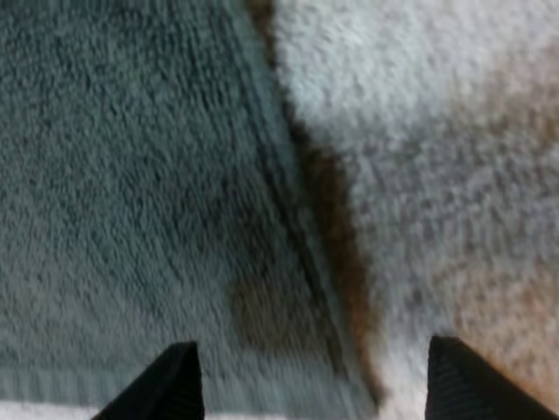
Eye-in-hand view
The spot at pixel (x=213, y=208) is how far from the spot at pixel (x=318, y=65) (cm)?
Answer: 4 centimeters.
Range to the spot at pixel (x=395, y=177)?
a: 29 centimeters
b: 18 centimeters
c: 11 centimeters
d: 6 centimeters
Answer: c
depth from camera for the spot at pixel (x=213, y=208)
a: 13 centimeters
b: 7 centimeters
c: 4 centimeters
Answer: a
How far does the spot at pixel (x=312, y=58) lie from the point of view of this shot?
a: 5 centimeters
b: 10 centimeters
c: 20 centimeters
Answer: b
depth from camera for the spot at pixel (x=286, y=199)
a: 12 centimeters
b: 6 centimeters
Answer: a
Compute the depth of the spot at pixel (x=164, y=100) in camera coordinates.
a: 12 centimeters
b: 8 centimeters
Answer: a
